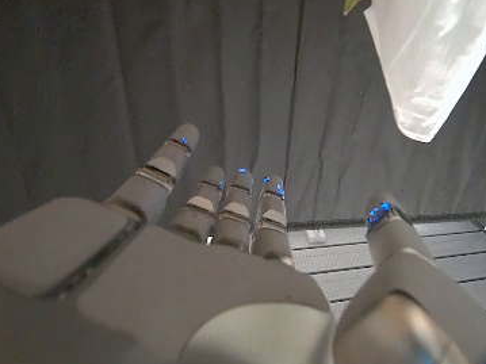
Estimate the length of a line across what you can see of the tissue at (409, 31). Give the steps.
Actual size ≈ 6.1 cm
Edges: (369, 8), (476, 69)
Apparent size = √((476 − 369)² + (69 − 8)²) = 123 px
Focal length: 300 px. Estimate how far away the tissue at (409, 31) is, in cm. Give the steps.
Distance = focal length × actual size / apparent size = 300 × 6.1 / 123 = 14.9 cm
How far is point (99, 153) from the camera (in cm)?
67.0
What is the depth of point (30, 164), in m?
0.65
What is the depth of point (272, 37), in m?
0.65
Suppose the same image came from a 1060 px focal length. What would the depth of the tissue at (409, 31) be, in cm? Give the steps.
Distance = focal length × actual size / apparent size = 1060 × 6.1 / 123 = 52.6 cm
